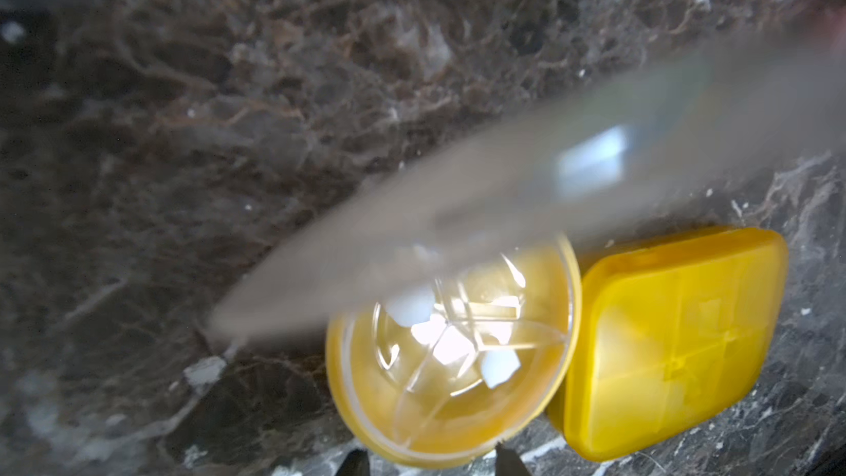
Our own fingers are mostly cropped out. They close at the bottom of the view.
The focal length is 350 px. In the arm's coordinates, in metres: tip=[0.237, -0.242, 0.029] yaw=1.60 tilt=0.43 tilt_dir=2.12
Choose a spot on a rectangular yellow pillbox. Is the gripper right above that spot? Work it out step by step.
Rectangular yellow pillbox: pixel (673, 340)
Going straight down, the gripper lands at: (408, 425)
Offset right in the image ≈ 0.085 m
Offset up in the image ≈ 0.024 m
Image right, in the arm's axes = (cos(yaw), sin(yaw)) = (cos(1.60), sin(1.60)) = (-0.029, 1.000)
Image up, in the arm's axes = (-sin(yaw), cos(yaw)) = (-1.000, -0.029)
Move = offset right × image right + offset up × image up = 0.085 × (-0.029, 1.000) + 0.024 × (-1.000, -0.029) = (-0.026, 0.084) m
Goal = tip + move = (0.237, -0.242) + (-0.026, 0.084) = (0.211, -0.158) m
Length of the move = √((-0.026)² + 0.084²) = 0.088 m
Lined up (within 0.02 m)? 0.088 ≥ 0.02, so no
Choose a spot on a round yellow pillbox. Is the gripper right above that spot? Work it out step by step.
Round yellow pillbox: pixel (449, 384)
Going straight down, the gripper lands at: (408, 425)
Offset right in the image ≈ 0.009 m
Offset up in the image ≈ 0.020 m
Image right, in the arm's axes = (cos(yaw), sin(yaw)) = (cos(1.60), sin(1.60)) = (-0.029, 1.000)
Image up, in the arm's axes = (-sin(yaw), cos(yaw)) = (-1.000, -0.029)
Move = offset right × image right + offset up × image up = 0.009 × (-0.029, 1.000) + 0.020 × (-1.000, -0.029) = (-0.020, 0.008) m
Goal = tip + move = (0.237, -0.242) + (-0.020, 0.008) = (0.217, -0.234) m
Length of the move = √((-0.020)² + 0.008²) = 0.022 m
Lined up (within 0.02 m)? 0.022 ≥ 0.02, so no
